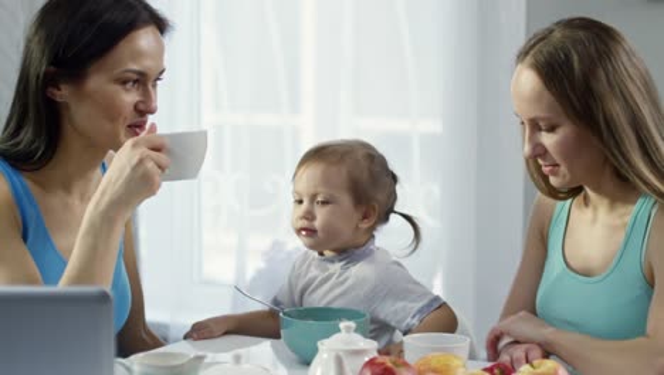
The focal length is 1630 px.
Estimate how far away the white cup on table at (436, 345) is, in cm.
217.4
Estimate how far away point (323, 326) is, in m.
2.282
